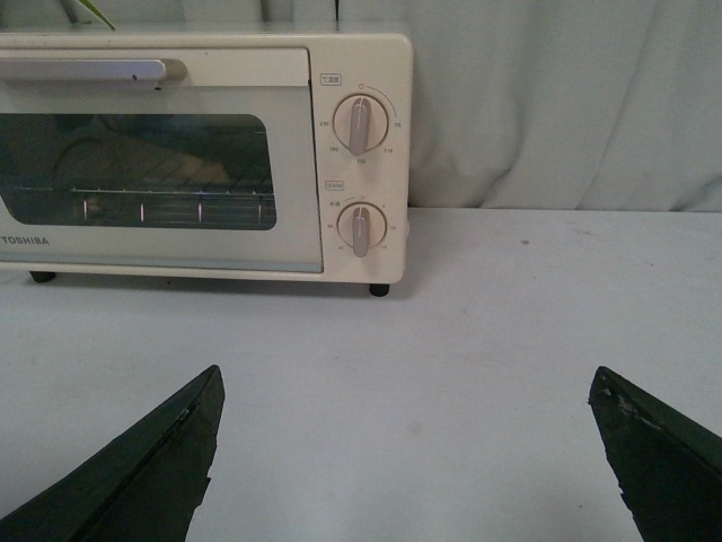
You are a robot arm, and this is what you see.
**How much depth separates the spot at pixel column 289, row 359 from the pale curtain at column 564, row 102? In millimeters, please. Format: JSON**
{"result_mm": 138}

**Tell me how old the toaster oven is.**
Can't tell its age from the photo.

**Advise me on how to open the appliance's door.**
Pull the top handle outward and down.

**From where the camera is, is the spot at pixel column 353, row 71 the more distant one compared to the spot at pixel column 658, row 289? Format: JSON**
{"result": false}

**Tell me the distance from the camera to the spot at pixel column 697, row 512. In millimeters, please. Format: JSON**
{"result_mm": 72}

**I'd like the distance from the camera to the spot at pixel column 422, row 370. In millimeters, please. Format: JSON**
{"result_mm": 318}

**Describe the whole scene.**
A cream Toshiba toaster oven with two dials sits on a white surface at the left, in front of a pale curtain. Two dark gripper fingers reach in from the bottom corners, and the surface between and beyond them is mostly empty.

